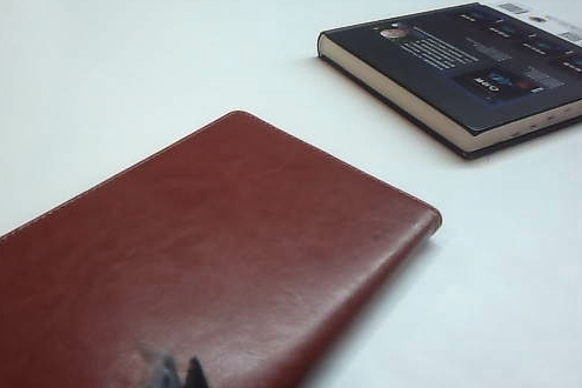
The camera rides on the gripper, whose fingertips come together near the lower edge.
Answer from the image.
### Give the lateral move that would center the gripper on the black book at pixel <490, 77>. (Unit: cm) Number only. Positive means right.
+20.6

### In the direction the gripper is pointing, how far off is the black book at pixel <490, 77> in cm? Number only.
33.0

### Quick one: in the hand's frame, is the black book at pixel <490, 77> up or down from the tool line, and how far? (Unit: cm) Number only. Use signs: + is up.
-6.2

